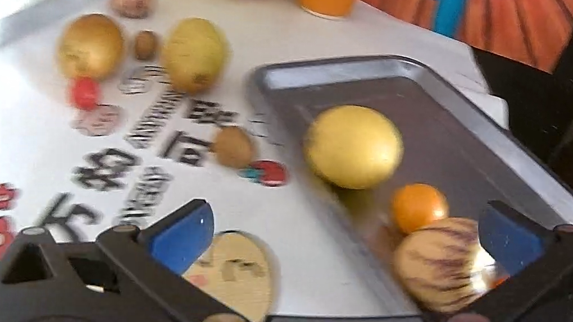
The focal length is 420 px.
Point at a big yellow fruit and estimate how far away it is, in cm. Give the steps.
Position in the image: (353, 155)
Edge pixels: (305, 135), (401, 159)
Apparent size = √((401 − 305)² + (159 − 135)²) = 99 px
Real size ≈ 6.3 cm
Depth = focal length × real size ÷ apparent size = 420 × 6.3 ÷ 99 = 26.7 cm
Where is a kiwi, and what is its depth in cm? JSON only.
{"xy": [232, 146], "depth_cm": 25.0}
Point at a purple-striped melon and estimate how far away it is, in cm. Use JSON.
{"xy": [436, 267], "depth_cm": 18.8}
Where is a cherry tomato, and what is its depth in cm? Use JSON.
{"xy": [85, 93], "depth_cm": 24.8}
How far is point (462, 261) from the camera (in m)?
0.184
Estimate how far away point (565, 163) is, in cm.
100.2
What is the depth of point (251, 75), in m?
0.345
